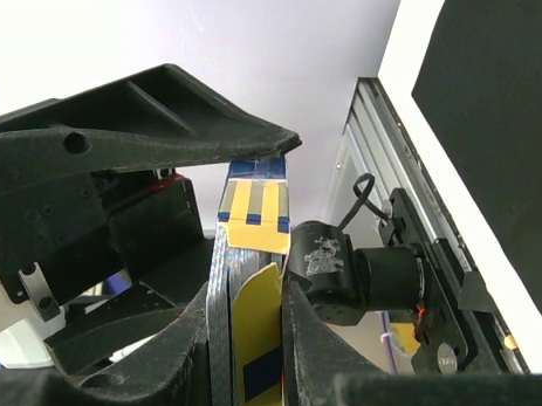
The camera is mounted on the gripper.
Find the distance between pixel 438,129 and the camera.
42.6 cm.
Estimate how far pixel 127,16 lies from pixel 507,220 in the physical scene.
44.8 cm.
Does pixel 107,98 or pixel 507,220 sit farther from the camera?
Pixel 507,220.
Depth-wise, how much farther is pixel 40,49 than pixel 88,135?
36.9 cm.
